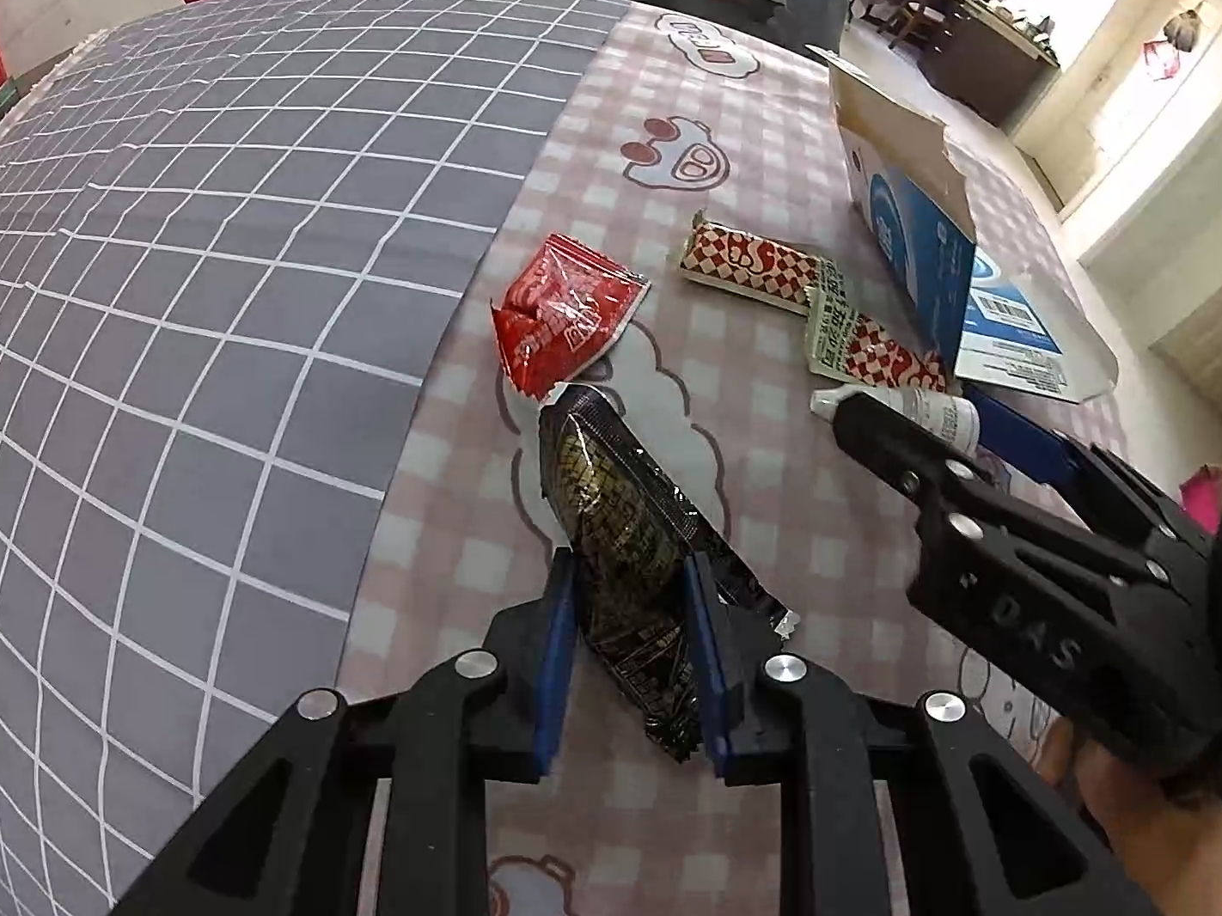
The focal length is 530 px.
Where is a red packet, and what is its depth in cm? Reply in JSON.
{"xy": [565, 319], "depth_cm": 14.7}
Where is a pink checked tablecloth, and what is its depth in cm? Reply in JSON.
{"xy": [647, 834], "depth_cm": 10.5}
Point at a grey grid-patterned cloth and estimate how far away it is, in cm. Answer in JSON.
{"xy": [200, 293], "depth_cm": 13.7}
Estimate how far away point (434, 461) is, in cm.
13.5
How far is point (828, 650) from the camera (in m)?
0.135
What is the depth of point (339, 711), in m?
0.062
